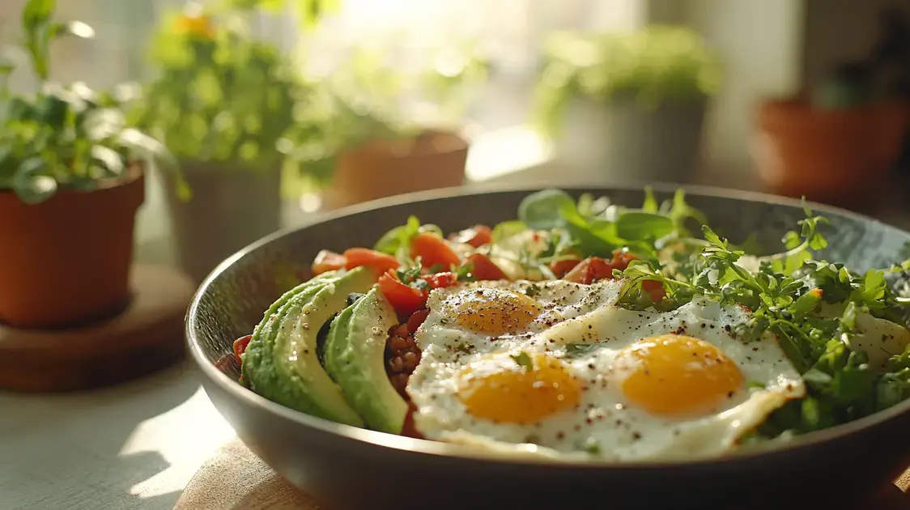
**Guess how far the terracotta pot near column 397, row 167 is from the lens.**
87.9cm.

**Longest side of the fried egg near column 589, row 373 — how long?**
15.2cm.

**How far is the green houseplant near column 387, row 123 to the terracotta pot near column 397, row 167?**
3.3cm.

